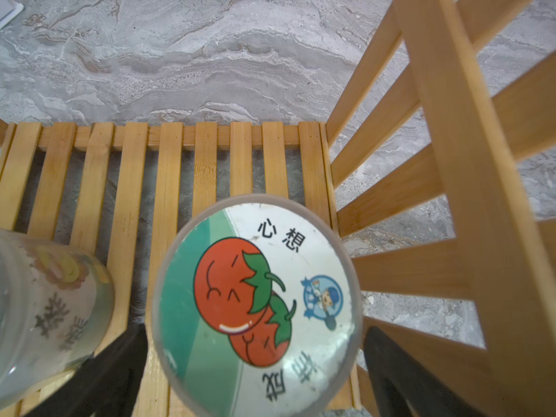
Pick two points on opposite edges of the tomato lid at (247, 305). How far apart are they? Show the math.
Physical size ≈ 8.4 cm
Opposite edges: (153, 307), (361, 303)
Size in the image = √((361 - 153)² + (307 - 303)²) = 208 px
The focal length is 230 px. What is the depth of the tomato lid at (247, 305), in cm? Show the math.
Depth = focal length · physical size / size in the image = 230 · 8.4 / 208 = 9.3 cm
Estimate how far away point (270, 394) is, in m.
0.084
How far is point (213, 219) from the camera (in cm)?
10.2
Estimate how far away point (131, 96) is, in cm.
24.6
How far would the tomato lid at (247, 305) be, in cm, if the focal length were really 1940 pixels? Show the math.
Depth = focal length · physical size / size in the image = 1940 · 8.4 / 208 = 78.3 cm
